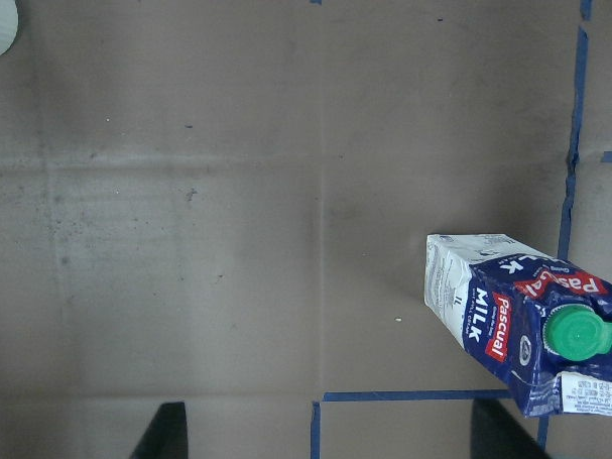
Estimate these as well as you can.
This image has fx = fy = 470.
sideways offset of the green cap from fingertips (centimeters):
14.8 to the right
